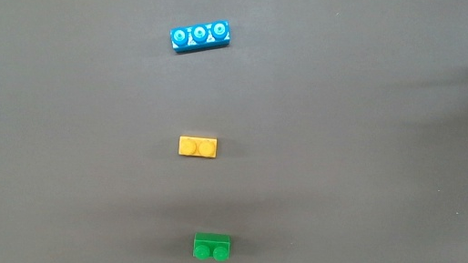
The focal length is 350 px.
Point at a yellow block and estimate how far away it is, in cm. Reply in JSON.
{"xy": [202, 147], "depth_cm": 59.3}
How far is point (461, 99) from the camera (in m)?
0.60
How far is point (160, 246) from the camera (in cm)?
66.1
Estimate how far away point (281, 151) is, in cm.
62.7
